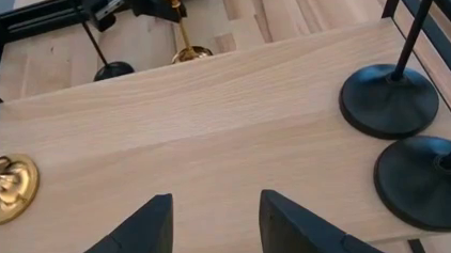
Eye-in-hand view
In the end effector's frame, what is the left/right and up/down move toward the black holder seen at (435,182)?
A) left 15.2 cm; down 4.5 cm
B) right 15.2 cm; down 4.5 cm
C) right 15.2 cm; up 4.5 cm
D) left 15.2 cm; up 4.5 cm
B

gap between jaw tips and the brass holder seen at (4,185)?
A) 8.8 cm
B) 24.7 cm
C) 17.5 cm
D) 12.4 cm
B

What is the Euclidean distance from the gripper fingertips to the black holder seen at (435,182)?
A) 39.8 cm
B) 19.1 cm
B

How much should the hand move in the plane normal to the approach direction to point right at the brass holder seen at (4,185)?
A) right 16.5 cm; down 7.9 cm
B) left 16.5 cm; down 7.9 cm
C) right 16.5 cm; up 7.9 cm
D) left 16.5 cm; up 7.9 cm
B

